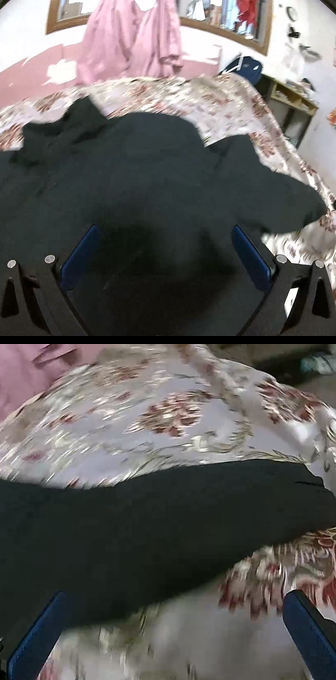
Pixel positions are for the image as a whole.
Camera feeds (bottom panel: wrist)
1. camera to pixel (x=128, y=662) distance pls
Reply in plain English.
Measured from the camera, pixel (x=128, y=662) is 21.6 cm away.
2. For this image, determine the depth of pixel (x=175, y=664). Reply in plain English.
The range from the camera to pixel (x=175, y=664) is 19.9 cm.
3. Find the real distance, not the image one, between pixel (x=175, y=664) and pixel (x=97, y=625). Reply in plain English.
Measured point to point, pixel (x=175, y=664) and pixel (x=97, y=625) are 9.7 cm apart.
